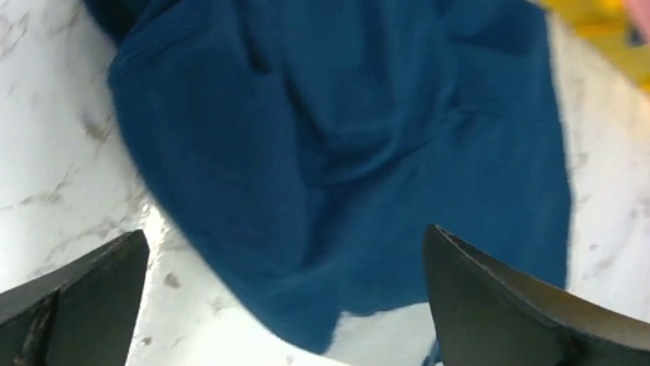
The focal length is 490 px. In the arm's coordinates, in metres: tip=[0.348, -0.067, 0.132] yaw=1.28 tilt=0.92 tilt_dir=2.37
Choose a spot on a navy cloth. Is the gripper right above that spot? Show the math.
Navy cloth: pixel (328, 94)
Going straight down, the gripper lands at: (183, 205)
Offset right in the image ≈ 0.068 m
Offset up in the image ≈ 0.052 m
Image right, in the arm's axes = (cos(yaw), sin(yaw)) = (cos(1.28), sin(1.28)) = (0.287, 0.958)
Image up, in the arm's axes = (-sin(yaw), cos(yaw)) = (-0.958, 0.287)
Move = offset right × image right + offset up × image up = 0.068 × (0.287, 0.958) + 0.052 × (-0.958, 0.287) = (-0.030, 0.080) m
Target = tip + move = (0.348, -0.067) + (-0.030, 0.080) = (0.318, 0.013) m
Length of the move = √((-0.030)² + 0.080²) = 0.085 m
Lined up (within 0.02 m)? 0.085 ≥ 0.02, so no
